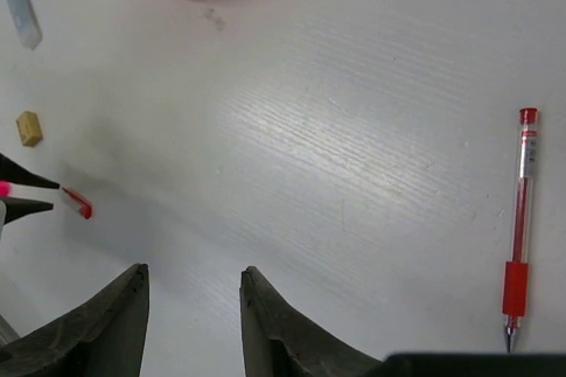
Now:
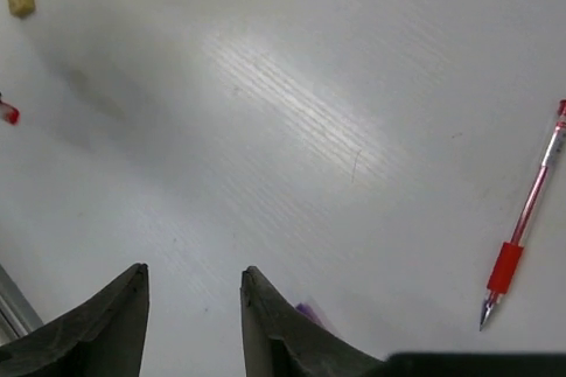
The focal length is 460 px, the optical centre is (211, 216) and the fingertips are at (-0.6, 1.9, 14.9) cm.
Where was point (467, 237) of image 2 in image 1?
[468, 263]
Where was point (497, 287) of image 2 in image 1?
[513, 310]
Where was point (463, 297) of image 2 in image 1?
[481, 324]
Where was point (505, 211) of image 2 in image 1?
[498, 229]
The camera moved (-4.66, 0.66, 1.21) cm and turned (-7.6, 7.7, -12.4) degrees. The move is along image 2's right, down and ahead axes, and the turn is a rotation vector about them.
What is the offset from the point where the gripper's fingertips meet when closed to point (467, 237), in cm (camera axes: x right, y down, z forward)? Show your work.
Same point in image 1: (468, 263)
Lens distortion: small
Without the rotation = (468, 263) rotated by (7.6, -7.7, 12.4) degrees = (382, 245)
Parallax in x = 382 - 467 = -85 px
Pixels from centre = 382 - 211 = 171 px
Depth = (focal length * move right - pixels from centre * move ahead) / parallax = (460 * (-4.66) - 171 * 1.21) / (-85) = (-2143.6 - 206.91) / (-85) = -2350.51 / (-85) = 27.7 cm
Right of the camera ~ 15.7 cm
Down from the camera ~ 1.3 cm
Offset = (right, down, depth) - fingertips = (15.7, 1.3, 27.7) - (-0.6, 1.9, 14.9) = (16.3, -0.6, 12.8) cm
If I closed now, would that point be between the fingertips? no
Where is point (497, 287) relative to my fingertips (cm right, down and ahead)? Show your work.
Same point in image 1: (513, 310)
Lens distortion: small
Without the rotation = (513, 310) rotated by (7.6, -7.7, 12.4) degrees = (408, 294)
Parallax in x = 408 - 497 = -89 px
Pixels from centre = 408 - 211 = 197 px
Depth = (focal length * move right - pixels from centre * move ahead) / parallax = (460 * (-4.66) - 197 * 1.21) / (-89) = (-2143.6 - 238.37) / (-89) = -2381.97 / (-89) = 26.8 cm
Right of the camera ~ 17.0 cm
Down from the camera ~ 4.2 cm
Offset = (right, down, depth) - fingertips = (17.0, 4.2, 26.8) - (-0.6, 1.9, 14.9) = (17.6, 2.3, 11.9) cm
If I closed now, would that point be between the fingertips? no
